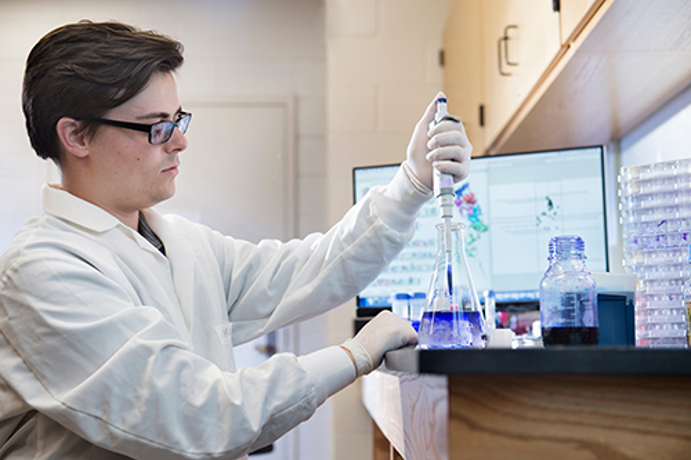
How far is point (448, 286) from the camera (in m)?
0.947
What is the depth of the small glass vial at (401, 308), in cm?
159.7
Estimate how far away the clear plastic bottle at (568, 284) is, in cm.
88.8
